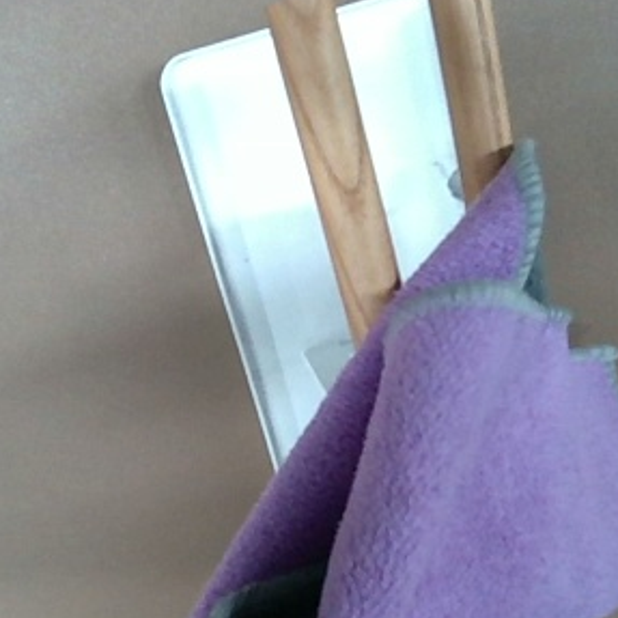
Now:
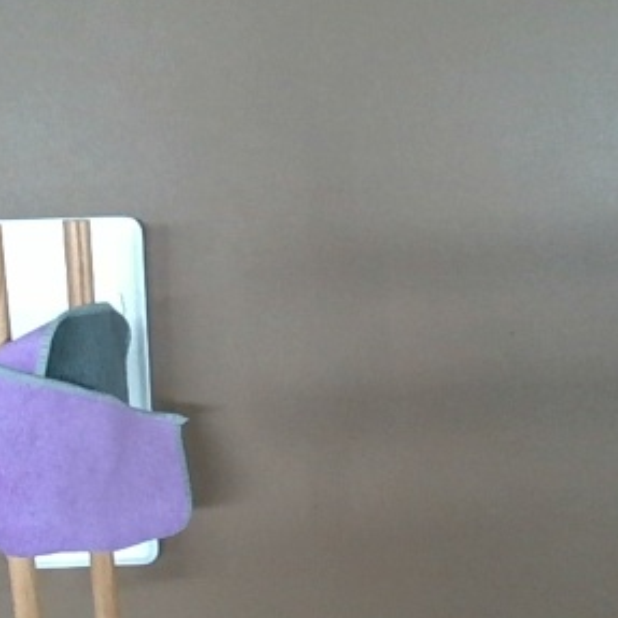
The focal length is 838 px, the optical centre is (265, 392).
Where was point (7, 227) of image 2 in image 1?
[207, 62]
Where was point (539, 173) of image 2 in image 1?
out of view
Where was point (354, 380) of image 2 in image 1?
out of view
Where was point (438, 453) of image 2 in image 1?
out of view
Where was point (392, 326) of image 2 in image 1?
out of view
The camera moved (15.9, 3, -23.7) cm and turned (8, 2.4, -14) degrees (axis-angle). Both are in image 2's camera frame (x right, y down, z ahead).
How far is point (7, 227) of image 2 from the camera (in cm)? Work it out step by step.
Match in image 1: (207, 62)
Lens distortion: small
Without the rotation = (207, 62) rotated by (-8, -2.4, 14) degrees = (240, 181)
Disparity in x = 240 - 7 = 233 px
Pixels from centre = 240 - 265 = -25 px
Depth = (focal length · move right - pixels from centre · move ahead) / disparity = (838 · 15.9 - (-25) · (-23.7)) / 233 = (13324.2 - 592.5) / 233 = 12731.7 / 233 = 54.6 cm
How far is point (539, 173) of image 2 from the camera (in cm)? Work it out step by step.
Match in image 1: out of view, so can't triangulate
Estimated depth ≈ 55.7 cm
